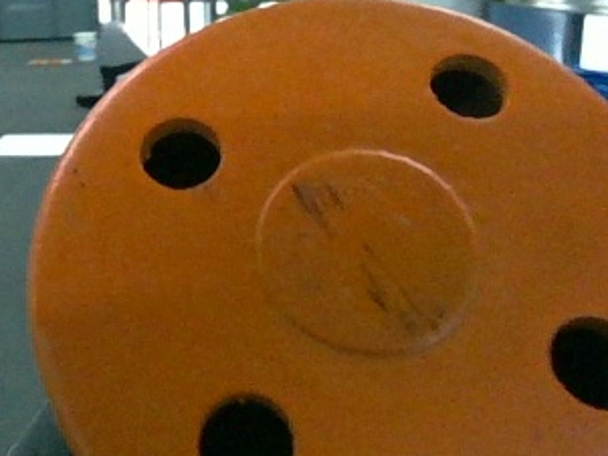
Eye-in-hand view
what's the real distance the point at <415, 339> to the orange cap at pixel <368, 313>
My estimate is 0.2 inches.
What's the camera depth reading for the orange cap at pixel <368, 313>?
2.9 inches.
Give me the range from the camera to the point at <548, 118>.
Roughly 3.0 inches.
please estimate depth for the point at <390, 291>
I'd say 2.9 inches.
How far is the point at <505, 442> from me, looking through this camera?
Roughly 2.9 inches from the viewpoint.
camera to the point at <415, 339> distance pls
2.9 inches, roughly.
